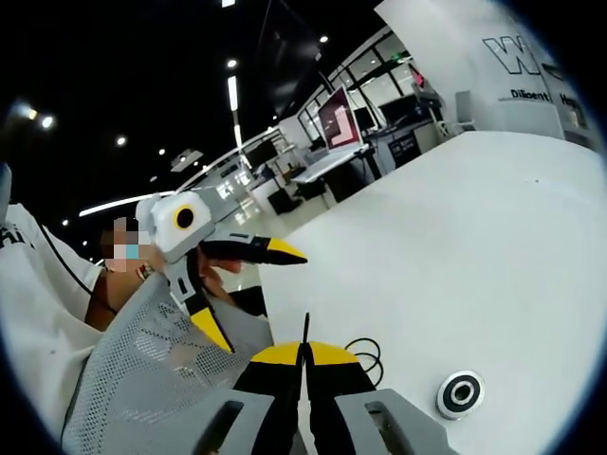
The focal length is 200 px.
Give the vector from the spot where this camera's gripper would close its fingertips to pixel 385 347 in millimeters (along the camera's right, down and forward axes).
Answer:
(78, 43, 49)

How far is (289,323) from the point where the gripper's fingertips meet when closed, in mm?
160

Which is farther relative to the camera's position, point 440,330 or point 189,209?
point 189,209

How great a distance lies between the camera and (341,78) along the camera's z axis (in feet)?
10.189

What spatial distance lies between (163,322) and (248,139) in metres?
5.687

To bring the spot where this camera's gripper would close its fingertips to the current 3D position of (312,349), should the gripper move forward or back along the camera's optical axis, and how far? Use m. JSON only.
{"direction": "back", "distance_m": 0.034}

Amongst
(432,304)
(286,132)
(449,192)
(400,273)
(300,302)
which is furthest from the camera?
(286,132)

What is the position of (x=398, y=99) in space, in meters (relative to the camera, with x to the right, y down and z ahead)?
(1.457, -2.260, 2.255)

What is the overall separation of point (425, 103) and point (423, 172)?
2054 millimetres

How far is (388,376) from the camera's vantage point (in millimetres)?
145

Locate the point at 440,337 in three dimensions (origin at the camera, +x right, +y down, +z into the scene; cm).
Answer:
(13.1, 9.0, 14.6)

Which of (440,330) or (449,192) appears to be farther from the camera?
(449,192)

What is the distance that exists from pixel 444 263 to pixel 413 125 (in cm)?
221.4

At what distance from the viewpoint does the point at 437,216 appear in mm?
301

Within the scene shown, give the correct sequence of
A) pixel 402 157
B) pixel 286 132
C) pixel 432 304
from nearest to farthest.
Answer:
pixel 432 304, pixel 402 157, pixel 286 132

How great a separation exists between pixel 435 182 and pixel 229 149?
213.00 inches

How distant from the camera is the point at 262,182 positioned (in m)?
3.747

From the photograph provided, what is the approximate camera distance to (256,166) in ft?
11.188

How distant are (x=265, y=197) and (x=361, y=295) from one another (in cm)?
364.1

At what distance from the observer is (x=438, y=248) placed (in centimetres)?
24.3

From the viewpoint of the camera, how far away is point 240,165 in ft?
15.090

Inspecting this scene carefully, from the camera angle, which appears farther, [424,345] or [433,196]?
[433,196]

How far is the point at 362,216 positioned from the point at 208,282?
34.9 centimetres

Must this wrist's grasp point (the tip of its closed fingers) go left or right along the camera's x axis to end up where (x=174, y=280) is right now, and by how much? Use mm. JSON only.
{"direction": "left", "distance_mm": 146}

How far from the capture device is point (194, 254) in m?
0.223

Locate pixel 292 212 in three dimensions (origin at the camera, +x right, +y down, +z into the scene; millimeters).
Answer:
(-218, -559, 3510)

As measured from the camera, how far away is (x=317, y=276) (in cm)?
34.3
